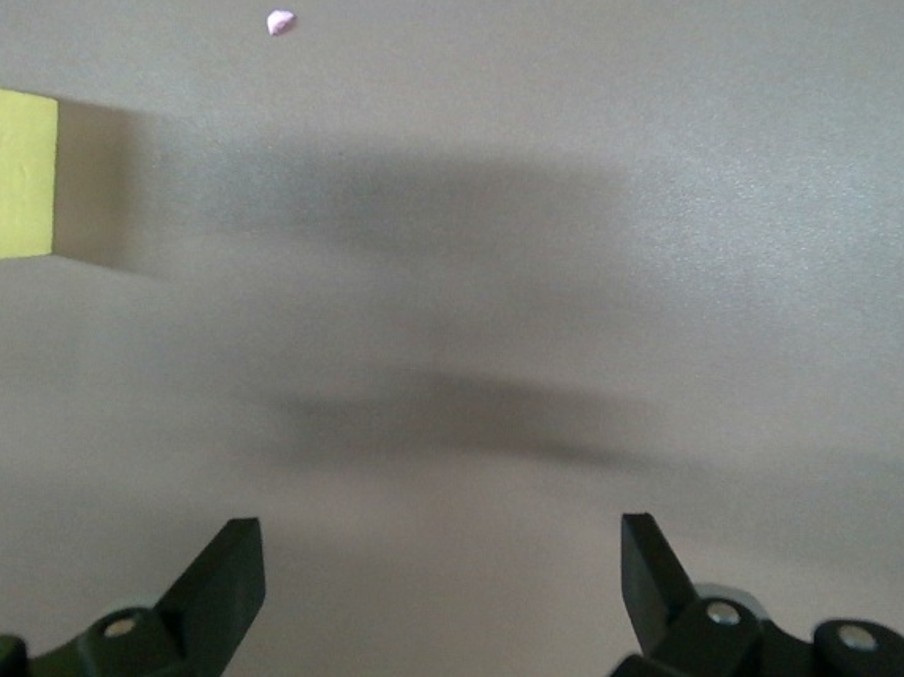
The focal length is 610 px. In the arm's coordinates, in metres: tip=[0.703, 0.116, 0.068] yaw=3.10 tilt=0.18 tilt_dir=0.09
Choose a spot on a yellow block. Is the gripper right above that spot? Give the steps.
Yellow block: at (14, 123)
Where the gripper would land: (486, 431)
Gap right in the image ≈ -0.175 m
Gap up in the image ≈ 0.119 m
Image right, in the arm's axes = (cos(yaw), sin(yaw)) = (cos(3.10), sin(3.10)) = (-0.999, 0.042)
Image up, in the arm's axes = (-sin(yaw), cos(yaw)) = (-0.042, -0.999)
Move = gap right * image right + gap up * image up = -0.175 * (-0.999, 0.042) + 0.119 * (-0.042, -0.999) = (0.170, -0.126) m
New position = tip + move = (0.703, 0.116) + (0.170, -0.126) = (0.873, -0.010) m
Distance to move = sqrt(0.170^2 + (-0.126)^2) = 0.212 m
Lined up (within 0.02 m)? 0.212 >= 0.02, so no
